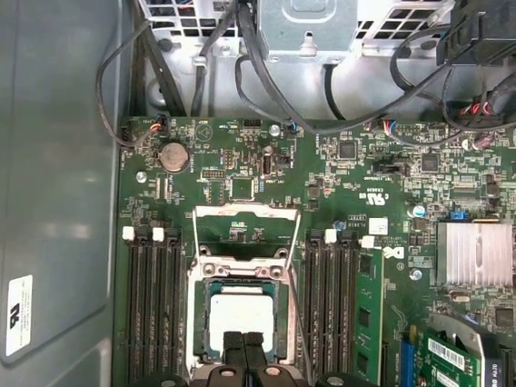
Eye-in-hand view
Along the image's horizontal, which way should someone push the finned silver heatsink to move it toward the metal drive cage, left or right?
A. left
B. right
A.
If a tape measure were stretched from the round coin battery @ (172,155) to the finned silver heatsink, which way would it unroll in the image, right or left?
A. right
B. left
A.
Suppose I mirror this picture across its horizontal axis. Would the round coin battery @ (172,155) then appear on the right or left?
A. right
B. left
B.
